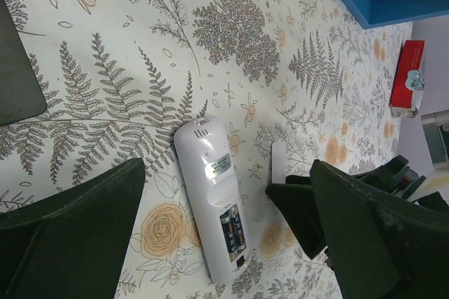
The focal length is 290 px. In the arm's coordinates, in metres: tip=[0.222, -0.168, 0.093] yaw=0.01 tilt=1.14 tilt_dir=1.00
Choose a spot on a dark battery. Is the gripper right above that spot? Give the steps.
Dark battery: pixel (233, 211)
Where the gripper would land: (145, 157)
Offset right in the image ≈ 0.070 m
Offset up in the image ≈ -0.049 m
Image right, in the arm's axes = (cos(yaw), sin(yaw)) = (cos(0.01), sin(0.01)) = (1.000, 0.010)
Image up, in the arm's axes = (-sin(yaw), cos(yaw)) = (-0.010, 1.000)
Move = offset right * image right + offset up * image up = 0.070 * (1.000, 0.010) + (-0.049) * (-0.010, 1.000) = (0.070, -0.048) m
Target = tip + move = (0.222, -0.168) + (0.070, -0.048) = (0.292, -0.216) m
Length of the move = sqrt(0.070^2 + (-0.048)^2) = 0.085 m
Lined up (within 0.02 m)? 0.085 >= 0.02, so no
